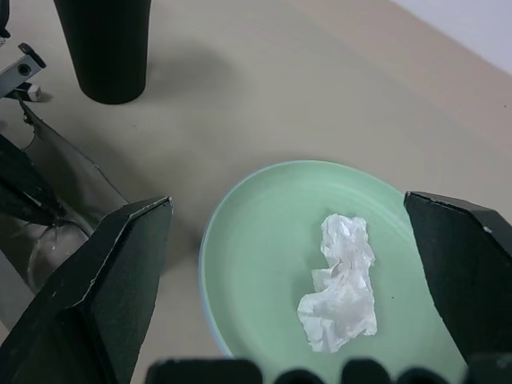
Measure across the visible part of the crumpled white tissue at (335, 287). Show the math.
True span ≈ 9.3 cm
Opposite edges: (333, 214), (337, 350)
Span in pixels = √((337 - 333)² + (350 - 214)²) = 136 px
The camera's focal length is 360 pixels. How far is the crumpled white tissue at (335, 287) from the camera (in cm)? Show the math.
Distance from the camera = focal length × true span / span in pixels = 360 × 9.3 / 136 = 24.6 cm
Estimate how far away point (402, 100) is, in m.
0.422
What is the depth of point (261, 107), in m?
0.353
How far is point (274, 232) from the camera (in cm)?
26.4
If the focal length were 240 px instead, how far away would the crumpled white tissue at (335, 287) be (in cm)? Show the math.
Distance from the camera = focal length × true span / span in pixels = 240 × 9.3 / 136 = 16.4 cm
